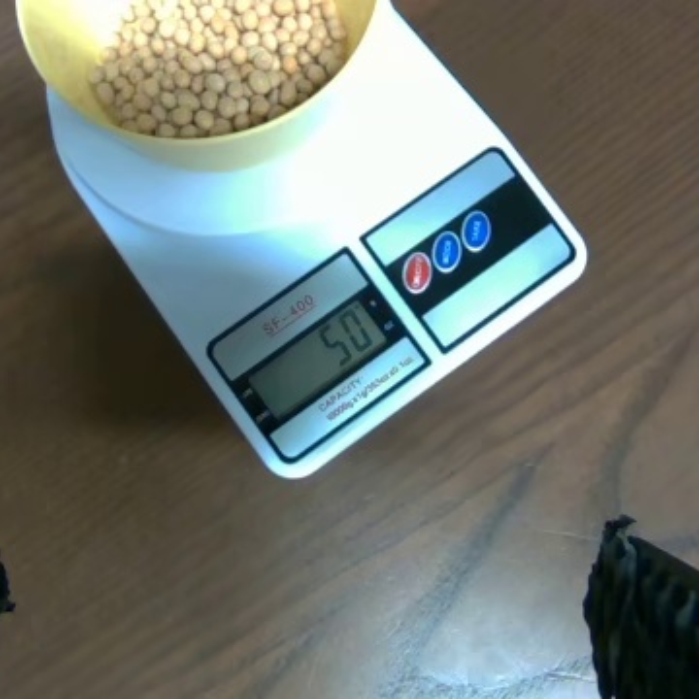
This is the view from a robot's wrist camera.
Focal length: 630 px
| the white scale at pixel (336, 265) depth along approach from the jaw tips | 16.2 centimetres |
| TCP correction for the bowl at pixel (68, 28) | 7.8 centimetres to the left, 7.7 centimetres up |
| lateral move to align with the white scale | 1.4 centimetres to the right |
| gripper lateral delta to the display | 1.7 centimetres to the right |
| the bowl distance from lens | 21.3 centimetres |
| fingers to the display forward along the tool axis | 14.7 centimetres |
